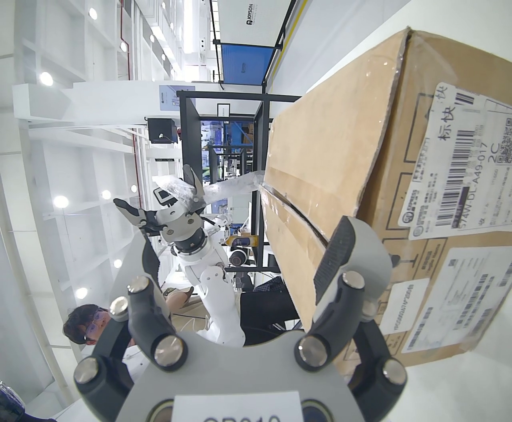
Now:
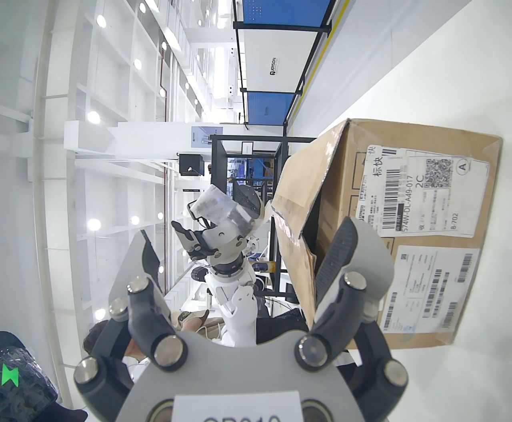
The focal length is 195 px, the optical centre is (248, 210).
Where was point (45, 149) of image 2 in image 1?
out of view
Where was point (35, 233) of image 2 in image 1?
out of view
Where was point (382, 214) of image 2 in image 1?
[439, 204]
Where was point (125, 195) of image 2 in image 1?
[91, 167]
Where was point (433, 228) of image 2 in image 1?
[493, 222]
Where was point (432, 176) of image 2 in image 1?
[508, 145]
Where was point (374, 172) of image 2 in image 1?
[440, 133]
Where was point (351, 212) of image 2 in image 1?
[397, 202]
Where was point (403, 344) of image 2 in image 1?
[424, 359]
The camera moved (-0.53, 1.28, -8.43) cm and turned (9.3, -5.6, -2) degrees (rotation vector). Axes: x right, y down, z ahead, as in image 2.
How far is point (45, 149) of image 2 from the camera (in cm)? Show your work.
In image 1: out of view, so can't triangulate
Depth by eye ≈ 274.2 cm
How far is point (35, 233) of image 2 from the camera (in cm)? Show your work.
In image 1: out of view, so can't triangulate
Depth by eye ≈ 276.5 cm
